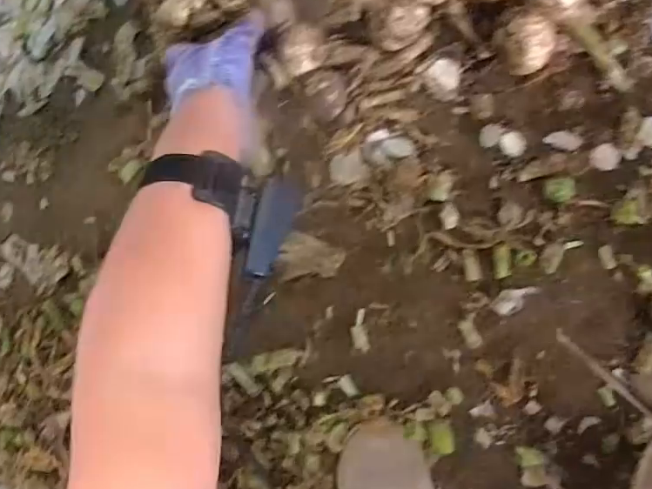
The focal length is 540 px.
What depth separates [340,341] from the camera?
507 millimetres

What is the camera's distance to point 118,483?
0.614 feet

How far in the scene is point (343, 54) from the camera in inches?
17.41

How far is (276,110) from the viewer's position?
0.51 meters

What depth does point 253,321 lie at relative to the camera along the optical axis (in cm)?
53.7

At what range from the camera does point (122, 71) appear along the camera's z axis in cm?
55.1

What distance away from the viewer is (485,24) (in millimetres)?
406

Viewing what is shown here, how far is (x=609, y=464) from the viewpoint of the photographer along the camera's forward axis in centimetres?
43.9

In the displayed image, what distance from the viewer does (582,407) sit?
442mm
